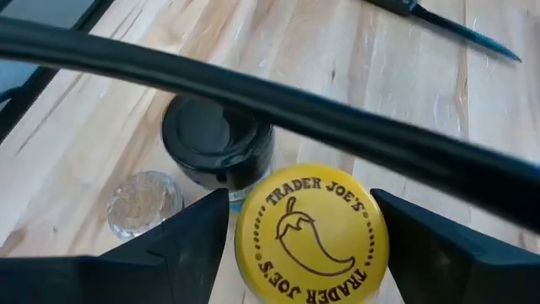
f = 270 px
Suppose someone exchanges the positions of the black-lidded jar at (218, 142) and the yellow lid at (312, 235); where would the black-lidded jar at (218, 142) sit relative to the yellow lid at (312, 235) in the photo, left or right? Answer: right
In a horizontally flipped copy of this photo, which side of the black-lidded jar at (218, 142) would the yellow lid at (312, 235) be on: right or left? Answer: left
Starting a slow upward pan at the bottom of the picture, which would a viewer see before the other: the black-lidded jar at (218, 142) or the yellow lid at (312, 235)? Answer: the yellow lid
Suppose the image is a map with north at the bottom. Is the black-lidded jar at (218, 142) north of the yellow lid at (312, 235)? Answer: no
